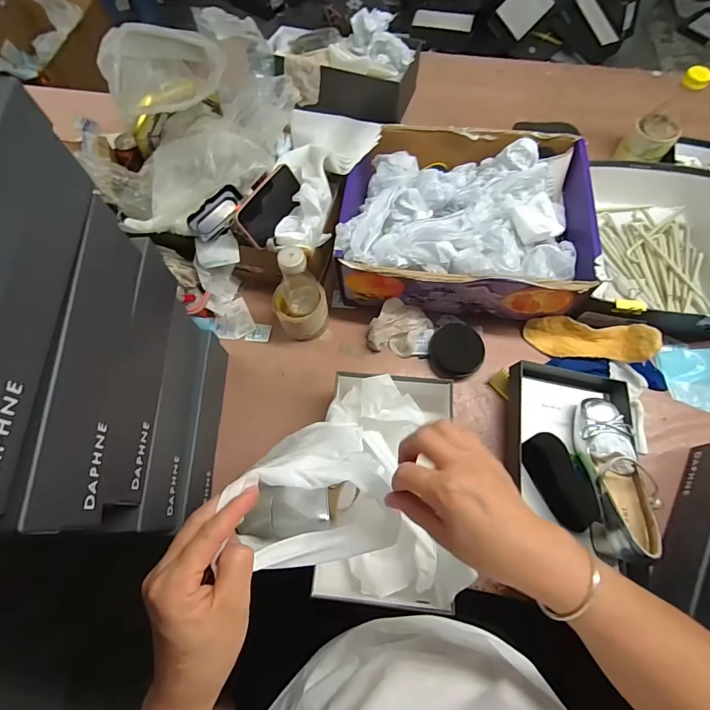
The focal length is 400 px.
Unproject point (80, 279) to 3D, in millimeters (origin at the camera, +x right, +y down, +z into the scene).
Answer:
(-246, -68, 359)

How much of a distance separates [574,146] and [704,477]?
0.561 metres

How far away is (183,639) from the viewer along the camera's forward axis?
256 millimetres

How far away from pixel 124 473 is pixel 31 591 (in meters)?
1.103

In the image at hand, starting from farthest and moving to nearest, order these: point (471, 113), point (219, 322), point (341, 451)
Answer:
point (471, 113) → point (219, 322) → point (341, 451)

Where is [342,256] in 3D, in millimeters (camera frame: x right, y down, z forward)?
(-20, -153, 618)

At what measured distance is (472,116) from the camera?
1.038 meters

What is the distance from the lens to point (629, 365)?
0.648 meters

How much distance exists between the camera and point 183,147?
2.351 feet

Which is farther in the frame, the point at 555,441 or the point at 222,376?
the point at 222,376

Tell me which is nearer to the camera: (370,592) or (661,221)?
(370,592)

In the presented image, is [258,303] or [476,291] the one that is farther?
[258,303]

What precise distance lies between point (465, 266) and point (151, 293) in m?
0.453

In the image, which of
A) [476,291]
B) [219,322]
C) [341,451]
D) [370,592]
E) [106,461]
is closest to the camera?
[106,461]

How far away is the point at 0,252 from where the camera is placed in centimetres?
27.5

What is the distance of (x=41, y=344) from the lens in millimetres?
311

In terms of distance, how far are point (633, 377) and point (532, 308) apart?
7.54 inches

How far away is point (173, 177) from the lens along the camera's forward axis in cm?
69.6

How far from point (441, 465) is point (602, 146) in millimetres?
1065

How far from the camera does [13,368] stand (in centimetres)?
28.6

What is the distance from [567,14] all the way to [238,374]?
2.327m

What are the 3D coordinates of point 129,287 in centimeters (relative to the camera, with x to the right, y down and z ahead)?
(-24.9, -7.5, 44.1)

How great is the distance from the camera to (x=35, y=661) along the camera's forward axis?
111.2 cm
